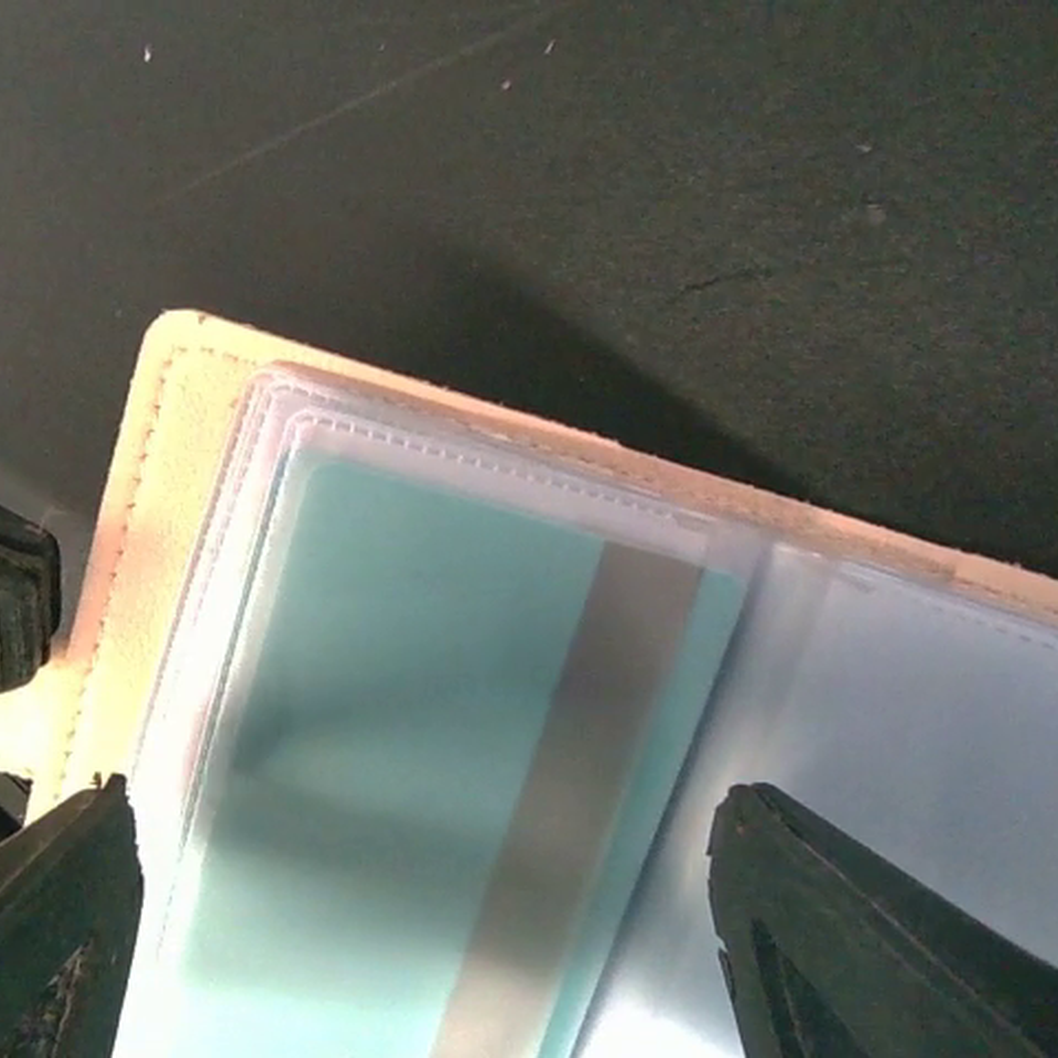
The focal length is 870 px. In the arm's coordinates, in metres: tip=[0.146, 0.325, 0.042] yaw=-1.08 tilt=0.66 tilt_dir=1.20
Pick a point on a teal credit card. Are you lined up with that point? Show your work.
Teal credit card: pixel (466, 688)
Spot straight below the gripper: (441, 822)
Error right in the image ≈ 0.003 m
Error up in the image ≈ 0.016 m
Image right, in the arm's axes = (cos(yaw), sin(yaw)) = (cos(-1.08), sin(-1.08)) = (0.471, -0.882)
Image up, in the arm's axes = (-sin(yaw), cos(yaw)) = (0.882, 0.471)
Move = error right × image right + error up × image up = 0.003 × (0.471, -0.882) + 0.016 × (0.882, 0.471) = (0.016, 0.005) m
New position = tip + move = (0.146, 0.325) + (0.016, 0.005) = (0.162, 0.330) m
Distance to move = √(0.016² + 0.005²) = 0.017 m
Lined up (within 0.02 m)? 0.017 < 0.02, so yes
